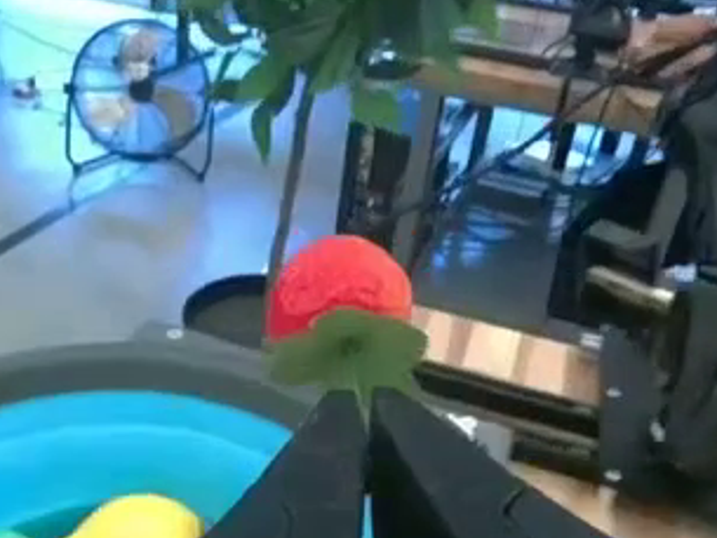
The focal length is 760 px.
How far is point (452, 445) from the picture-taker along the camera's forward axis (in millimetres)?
85

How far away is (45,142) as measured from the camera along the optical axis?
320.8 cm

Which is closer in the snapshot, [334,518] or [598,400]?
[334,518]

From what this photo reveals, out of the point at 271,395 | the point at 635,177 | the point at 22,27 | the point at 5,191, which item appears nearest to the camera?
the point at 271,395

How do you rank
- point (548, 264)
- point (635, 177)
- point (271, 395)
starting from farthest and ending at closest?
point (548, 264)
point (635, 177)
point (271, 395)

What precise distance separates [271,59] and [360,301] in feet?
0.940

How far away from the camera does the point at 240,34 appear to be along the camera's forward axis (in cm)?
39.2

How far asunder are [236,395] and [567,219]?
248.3 centimetres

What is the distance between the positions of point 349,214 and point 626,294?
2.144 m

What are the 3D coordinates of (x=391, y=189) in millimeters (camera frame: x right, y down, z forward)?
(97, -248, 2399)

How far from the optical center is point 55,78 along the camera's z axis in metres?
3.831

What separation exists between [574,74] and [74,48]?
336.8 centimetres

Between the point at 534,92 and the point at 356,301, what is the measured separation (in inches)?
63.69

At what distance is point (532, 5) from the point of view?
85.42 inches

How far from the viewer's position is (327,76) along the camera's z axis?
37.0 centimetres

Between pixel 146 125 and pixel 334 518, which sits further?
pixel 146 125

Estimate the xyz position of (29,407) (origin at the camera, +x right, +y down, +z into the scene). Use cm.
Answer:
(-11.9, 5.0, 26.5)

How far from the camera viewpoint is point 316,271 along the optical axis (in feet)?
0.442

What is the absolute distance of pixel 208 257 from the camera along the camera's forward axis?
2.528 meters

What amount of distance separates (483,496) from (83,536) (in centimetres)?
21.9

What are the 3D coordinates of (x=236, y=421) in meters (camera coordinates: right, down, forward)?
(-0.046, 0.056, 0.278)

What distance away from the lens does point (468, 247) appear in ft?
8.366

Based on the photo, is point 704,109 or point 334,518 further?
point 704,109
